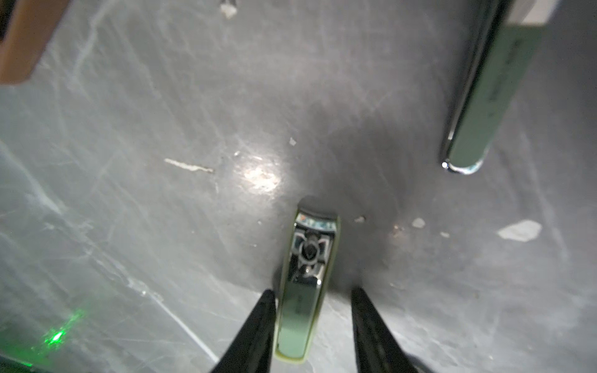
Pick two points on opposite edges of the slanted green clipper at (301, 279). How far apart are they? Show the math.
True span ~ 1.9 cm
Edges: (282, 275), (327, 286)
Span in the image = sqrt((327 - 282)**2 + (286 - 275)**2) = 46 px
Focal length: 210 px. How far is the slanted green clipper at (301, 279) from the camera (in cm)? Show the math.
Depth = focal length * true span / span in the image = 210 * 1.9 / 46 = 8.7 cm
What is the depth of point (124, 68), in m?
0.069
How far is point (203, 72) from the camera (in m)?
0.067
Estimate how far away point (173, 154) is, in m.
0.078
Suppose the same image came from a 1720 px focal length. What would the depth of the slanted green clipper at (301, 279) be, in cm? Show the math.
Depth = focal length * true span / span in the image = 1720 * 1.9 / 46 = 71.0 cm
